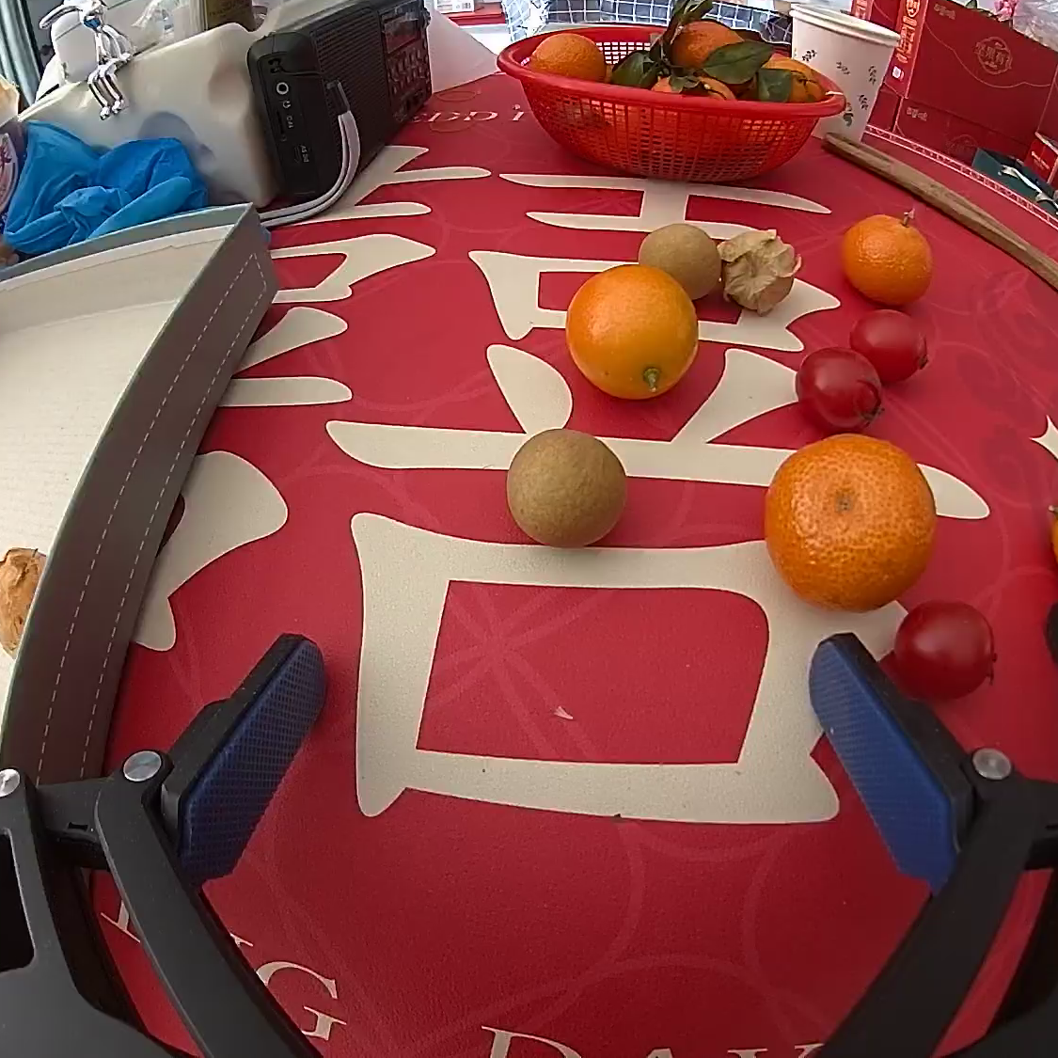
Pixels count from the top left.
Suppose the picture is rotated 270 degrees counterclockwise. Is the grey tray at x=204, y=362 then in the bottom or top half?

top

Pulling the grey tray at x=204, y=362 toward the side edge of the photo it's farthest from: left or right?

right

To push the big mandarin at x=850, y=521 away from the brown round fruit at x=566, y=488, should I put my hand on the right or left side of the big mandarin at x=850, y=521, as seen from the camera?

left

Seen from the camera, which direction should I sweep my arm to get from the brown round fruit at x=566, y=488 over to the big mandarin at x=850, y=521: left or right?

right

